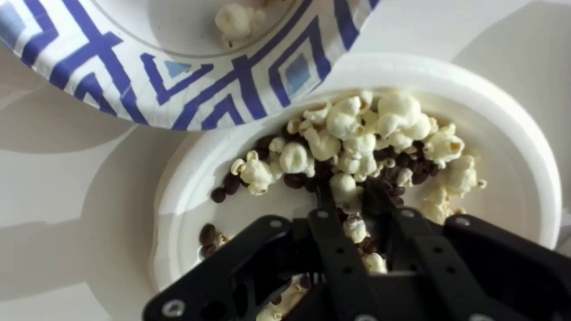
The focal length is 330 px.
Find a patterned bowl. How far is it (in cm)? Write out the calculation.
Pixel: (245, 91)
Endpoints: (26, 65), (333, 65)
Apparent size = 333 − 26 = 307 px
Physical size ≈ 10.9 cm
Distance from the camera = focal length × physical size / apparent size = 330 × 10.9 / 307 = 11.7 cm
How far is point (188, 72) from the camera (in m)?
0.139
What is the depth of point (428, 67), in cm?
13.5
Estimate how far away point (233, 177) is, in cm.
16.9
